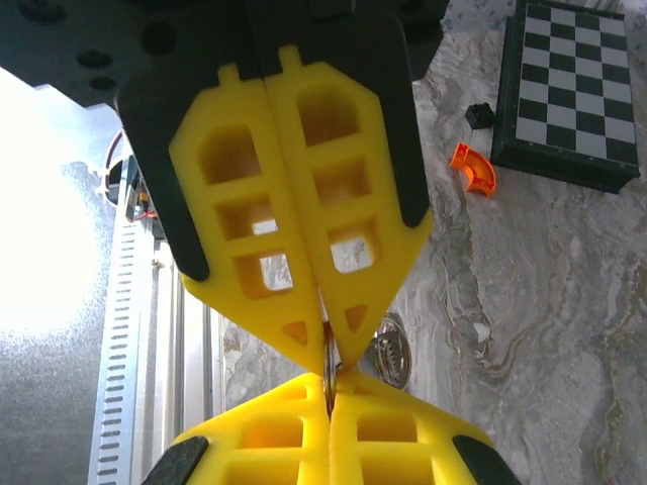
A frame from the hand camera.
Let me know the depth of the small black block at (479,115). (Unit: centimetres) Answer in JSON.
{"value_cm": 58.3}
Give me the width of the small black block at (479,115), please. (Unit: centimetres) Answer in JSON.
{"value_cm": 4.0}
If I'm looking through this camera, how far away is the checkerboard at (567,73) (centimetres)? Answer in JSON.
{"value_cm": 59.6}
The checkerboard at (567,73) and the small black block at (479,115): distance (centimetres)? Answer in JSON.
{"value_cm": 15.7}
